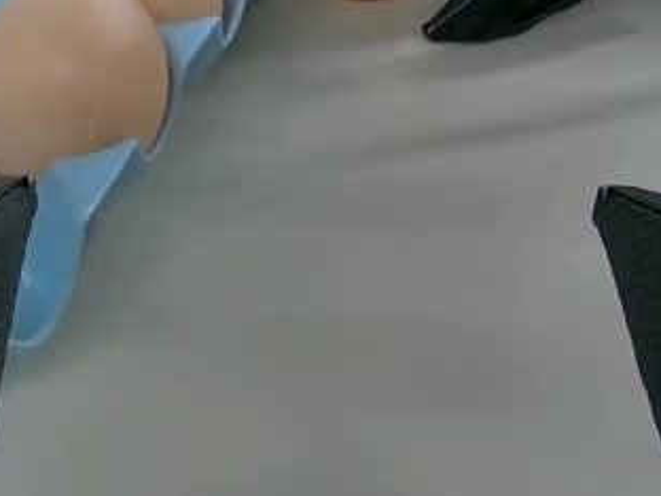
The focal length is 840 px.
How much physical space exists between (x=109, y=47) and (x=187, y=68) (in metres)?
0.029

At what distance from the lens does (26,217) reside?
0.098m

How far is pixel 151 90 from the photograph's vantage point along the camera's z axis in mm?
177

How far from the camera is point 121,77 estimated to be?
170mm

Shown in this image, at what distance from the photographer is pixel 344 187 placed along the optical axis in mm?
208

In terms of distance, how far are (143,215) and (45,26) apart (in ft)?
0.172

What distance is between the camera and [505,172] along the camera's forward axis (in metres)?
0.214

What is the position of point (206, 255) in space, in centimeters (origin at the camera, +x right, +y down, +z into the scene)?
(-2.8, 0.2, 18.9)

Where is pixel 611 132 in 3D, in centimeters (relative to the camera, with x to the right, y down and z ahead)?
(7.5, -3.1, 22.8)

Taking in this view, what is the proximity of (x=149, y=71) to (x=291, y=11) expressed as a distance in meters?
0.104

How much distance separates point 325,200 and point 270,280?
3.0 cm

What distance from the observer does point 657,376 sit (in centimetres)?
9.5

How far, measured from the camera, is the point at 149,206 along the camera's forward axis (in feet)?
0.657

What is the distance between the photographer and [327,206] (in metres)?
0.202

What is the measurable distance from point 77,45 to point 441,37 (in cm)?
12.5

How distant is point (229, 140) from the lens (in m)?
0.219

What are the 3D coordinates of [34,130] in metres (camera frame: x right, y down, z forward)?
(-0.061, -0.024, 0.166)
